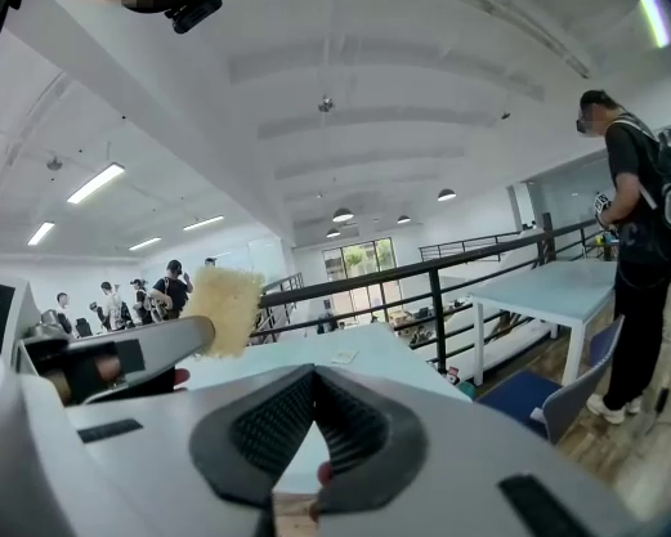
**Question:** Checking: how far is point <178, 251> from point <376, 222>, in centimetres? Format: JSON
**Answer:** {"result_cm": 591.4}

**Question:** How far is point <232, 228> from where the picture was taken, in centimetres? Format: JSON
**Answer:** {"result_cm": 479.6}

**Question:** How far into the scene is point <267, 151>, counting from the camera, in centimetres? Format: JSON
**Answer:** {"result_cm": 323.1}

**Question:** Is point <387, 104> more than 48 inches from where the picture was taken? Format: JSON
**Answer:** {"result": true}

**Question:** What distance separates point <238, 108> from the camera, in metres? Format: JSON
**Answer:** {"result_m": 2.086}

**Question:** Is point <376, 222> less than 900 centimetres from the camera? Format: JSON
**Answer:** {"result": true}

